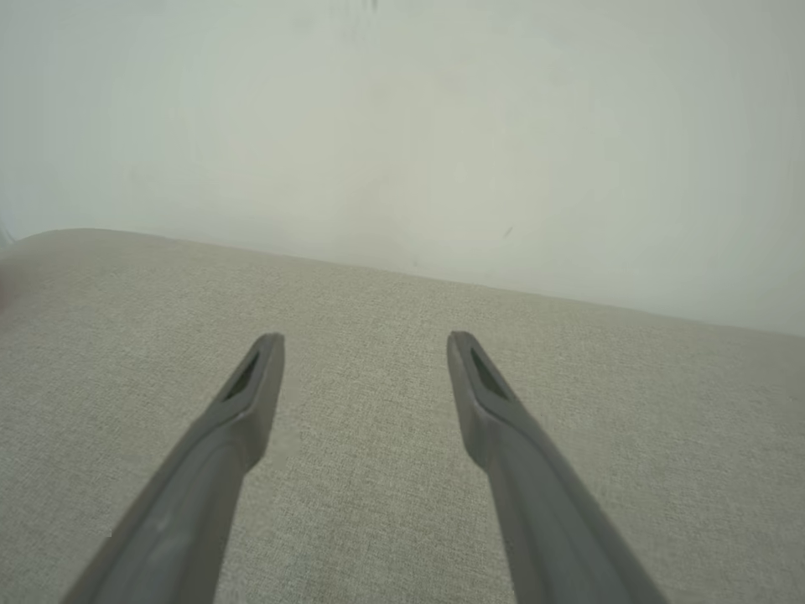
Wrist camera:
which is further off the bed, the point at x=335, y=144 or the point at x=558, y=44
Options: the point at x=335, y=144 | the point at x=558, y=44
the point at x=558, y=44

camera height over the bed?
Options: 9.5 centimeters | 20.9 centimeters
20.9 centimeters

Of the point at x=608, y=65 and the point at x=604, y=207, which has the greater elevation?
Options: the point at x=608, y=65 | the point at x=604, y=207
the point at x=608, y=65

